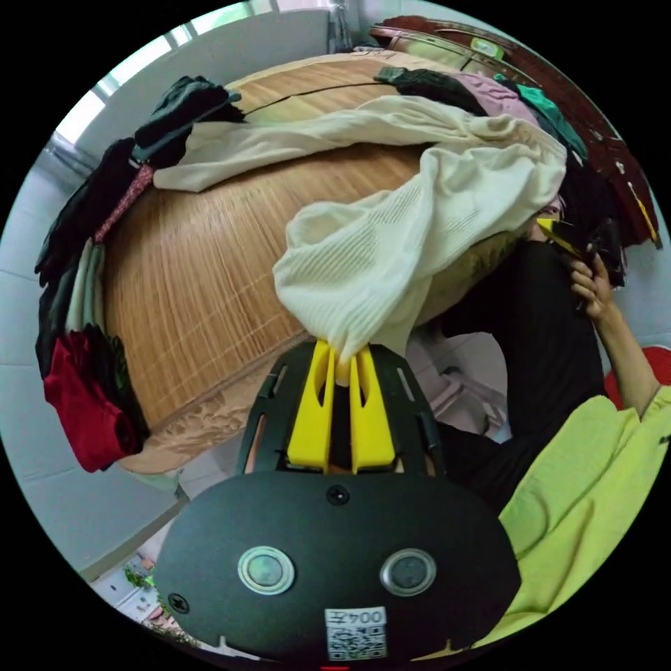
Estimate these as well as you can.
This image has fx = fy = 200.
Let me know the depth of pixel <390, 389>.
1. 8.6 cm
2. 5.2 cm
1.

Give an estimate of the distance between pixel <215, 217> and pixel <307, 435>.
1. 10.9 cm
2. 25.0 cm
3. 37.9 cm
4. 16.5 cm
3.

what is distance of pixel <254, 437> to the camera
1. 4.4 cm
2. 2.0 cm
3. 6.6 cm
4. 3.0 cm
3.

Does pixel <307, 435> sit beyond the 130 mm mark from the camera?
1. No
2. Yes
1.

